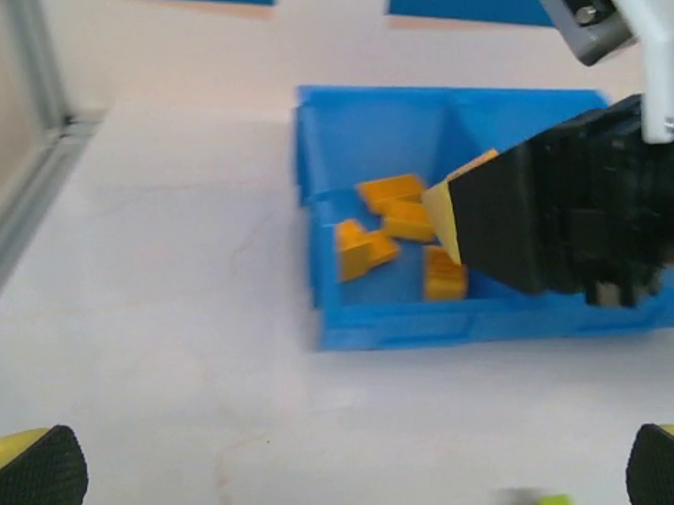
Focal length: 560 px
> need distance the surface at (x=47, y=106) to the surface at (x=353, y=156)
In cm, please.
38.9
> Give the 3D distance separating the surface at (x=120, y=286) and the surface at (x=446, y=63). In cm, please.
45.2
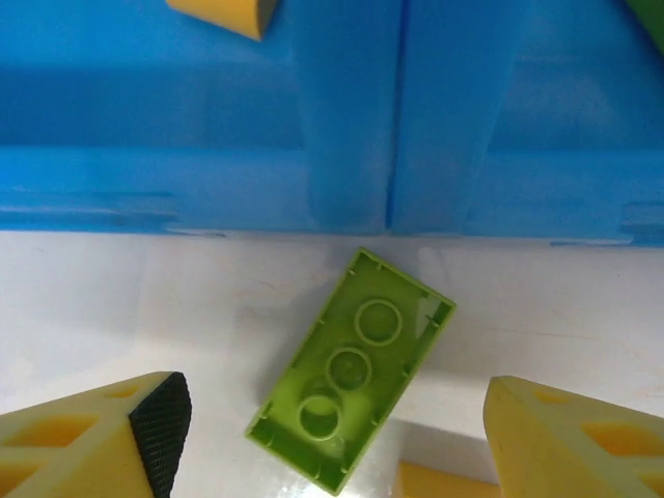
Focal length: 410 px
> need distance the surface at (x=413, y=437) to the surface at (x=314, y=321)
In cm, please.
4.9
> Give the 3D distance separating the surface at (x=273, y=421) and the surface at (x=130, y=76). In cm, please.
12.0
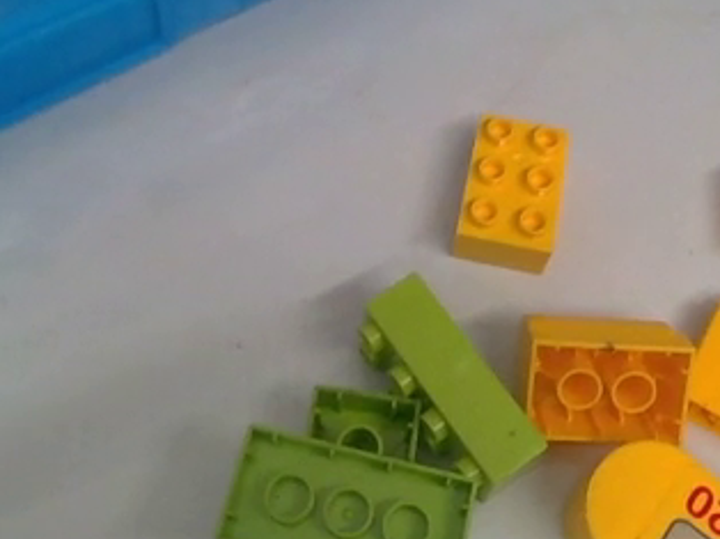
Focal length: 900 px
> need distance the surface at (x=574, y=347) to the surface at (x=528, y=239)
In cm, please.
3.9
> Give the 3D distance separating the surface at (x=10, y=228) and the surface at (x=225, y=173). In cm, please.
7.5
